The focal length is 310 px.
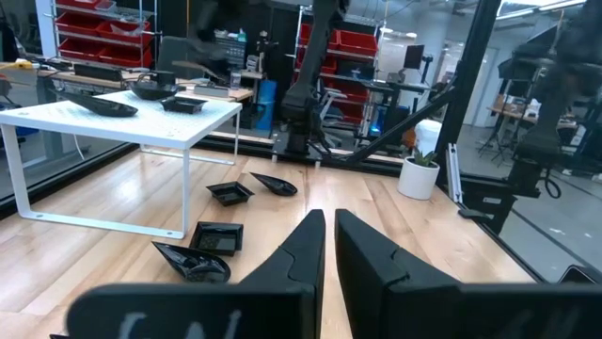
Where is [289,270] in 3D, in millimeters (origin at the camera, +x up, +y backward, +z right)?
(-20, -64, -3)

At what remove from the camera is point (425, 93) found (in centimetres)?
326.9

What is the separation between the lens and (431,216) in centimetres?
59.2

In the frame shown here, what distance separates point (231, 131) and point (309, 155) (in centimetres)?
30.4

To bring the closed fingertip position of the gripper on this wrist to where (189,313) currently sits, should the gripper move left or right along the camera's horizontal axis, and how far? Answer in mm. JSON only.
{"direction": "left", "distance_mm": 23}

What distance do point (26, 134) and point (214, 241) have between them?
2.83 meters

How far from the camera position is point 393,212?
579mm

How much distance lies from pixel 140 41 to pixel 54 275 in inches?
140.03

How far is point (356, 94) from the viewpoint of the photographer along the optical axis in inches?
133.11

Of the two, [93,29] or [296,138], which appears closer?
[296,138]

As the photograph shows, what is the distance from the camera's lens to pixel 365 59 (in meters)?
3.37

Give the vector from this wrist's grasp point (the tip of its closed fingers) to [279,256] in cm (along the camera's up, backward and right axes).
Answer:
(0.0, 3.9, -1.6)

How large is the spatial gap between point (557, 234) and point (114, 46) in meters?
4.37

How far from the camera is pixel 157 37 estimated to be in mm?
3286

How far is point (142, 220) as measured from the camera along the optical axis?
0.43m

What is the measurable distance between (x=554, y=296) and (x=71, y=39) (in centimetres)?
414.4

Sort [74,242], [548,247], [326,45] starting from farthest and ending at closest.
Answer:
[548,247]
[326,45]
[74,242]

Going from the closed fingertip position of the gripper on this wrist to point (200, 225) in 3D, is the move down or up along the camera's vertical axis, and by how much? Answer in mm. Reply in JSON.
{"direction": "down", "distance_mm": 51}

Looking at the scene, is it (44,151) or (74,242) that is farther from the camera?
(44,151)

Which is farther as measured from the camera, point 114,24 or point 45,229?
point 114,24

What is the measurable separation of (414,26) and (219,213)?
365.7 centimetres

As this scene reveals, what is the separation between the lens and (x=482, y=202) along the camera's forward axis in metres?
0.79

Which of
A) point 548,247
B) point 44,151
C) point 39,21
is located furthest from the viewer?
point 39,21

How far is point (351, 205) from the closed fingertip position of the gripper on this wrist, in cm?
47.7

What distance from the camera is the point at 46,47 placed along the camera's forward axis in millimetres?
3087

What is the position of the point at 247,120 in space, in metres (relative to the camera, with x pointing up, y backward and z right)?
(0.557, -3.221, -0.589)

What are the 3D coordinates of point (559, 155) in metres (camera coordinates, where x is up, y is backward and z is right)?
(0.040, -0.701, 0.595)
